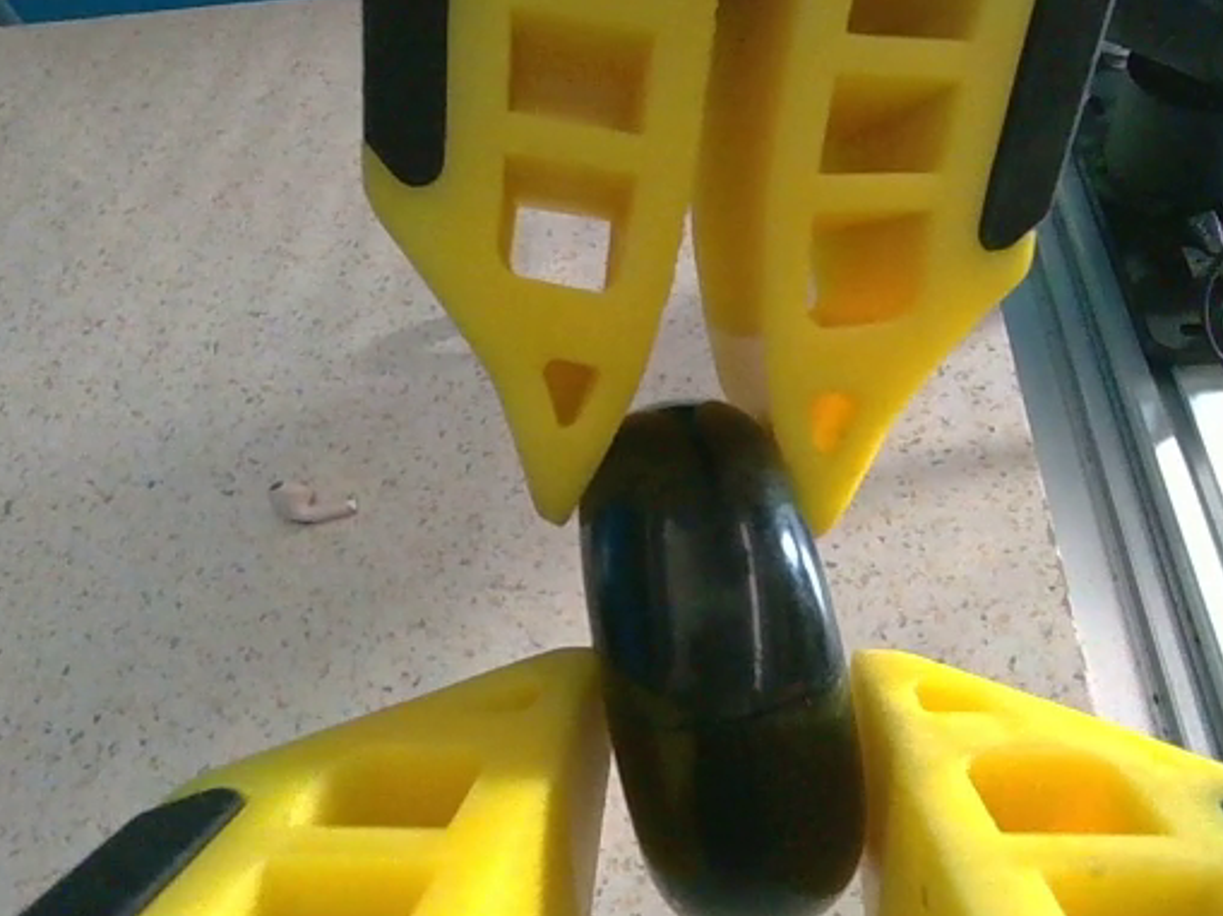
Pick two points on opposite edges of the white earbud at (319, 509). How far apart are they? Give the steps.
True span: about 2.9 cm
Edges: (273, 496), (347, 518)
Apparent span = sqrt((347 - 273)^2 + (518 - 496)^2) = 77 px
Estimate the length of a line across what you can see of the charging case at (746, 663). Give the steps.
True span: about 1.9 cm
Edges: (604, 688), (843, 647)
Apparent span = sqrt((843 - 604)^2 + (688 - 647)^2) = 242 px
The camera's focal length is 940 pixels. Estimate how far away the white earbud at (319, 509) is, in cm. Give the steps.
Depth = focal length * true span / apparent span = 940 * 2.9 / 77 = 35.4 cm
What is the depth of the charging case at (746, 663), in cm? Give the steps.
Depth = focal length * true span / apparent span = 940 * 1.9 / 242 = 7.4 cm
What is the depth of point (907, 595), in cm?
32.1
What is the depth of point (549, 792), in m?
0.06
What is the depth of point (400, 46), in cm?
6.8
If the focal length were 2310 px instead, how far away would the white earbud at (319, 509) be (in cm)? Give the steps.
Depth = focal length * true span / apparent span = 2310 * 2.9 / 77 = 87.0 cm
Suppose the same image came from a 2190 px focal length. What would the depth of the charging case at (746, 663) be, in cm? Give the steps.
Depth = focal length * true span / apparent span = 2190 * 1.9 / 242 = 17.2 cm
